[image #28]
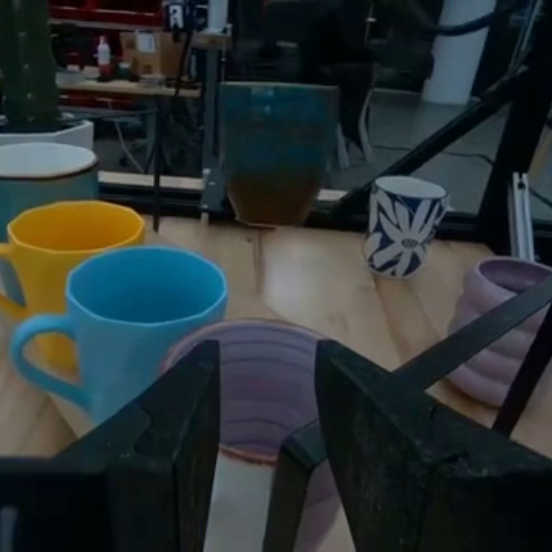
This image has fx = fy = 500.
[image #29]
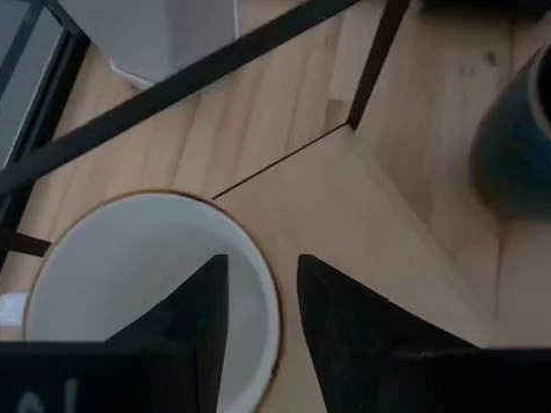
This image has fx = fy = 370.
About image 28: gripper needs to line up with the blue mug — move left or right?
Left
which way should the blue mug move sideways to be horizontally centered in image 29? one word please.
Left
